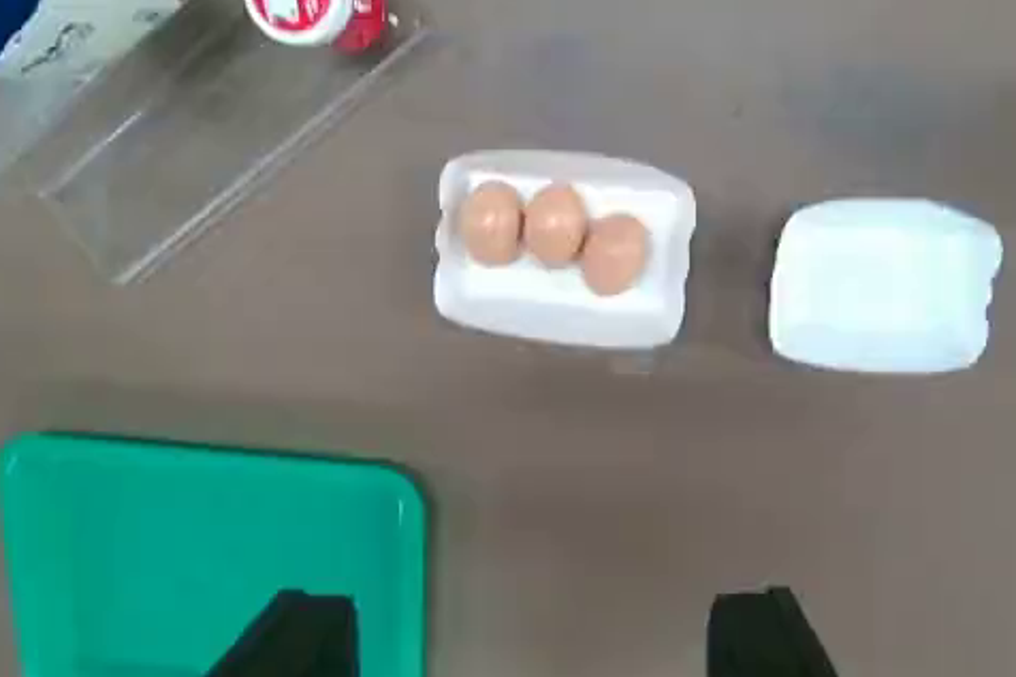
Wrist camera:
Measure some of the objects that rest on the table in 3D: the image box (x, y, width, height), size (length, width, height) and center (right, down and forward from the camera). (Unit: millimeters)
- white egg carton: [768, 199, 235, 175]; [144, 116, 36]; [251, -36, 542] mm
- white egg carton: [433, 149, 263, 201]; [172, 128, 27]; [39, -62, 573] mm

